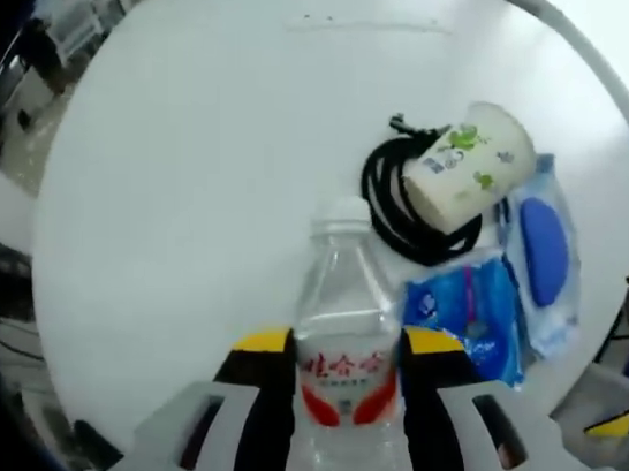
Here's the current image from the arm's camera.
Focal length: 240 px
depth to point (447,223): 13 centimeters
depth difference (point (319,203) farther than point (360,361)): 9 centimeters
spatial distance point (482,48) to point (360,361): 48 centimeters
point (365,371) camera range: 9 centimeters
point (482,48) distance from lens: 25 centimeters
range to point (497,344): 11 centimeters
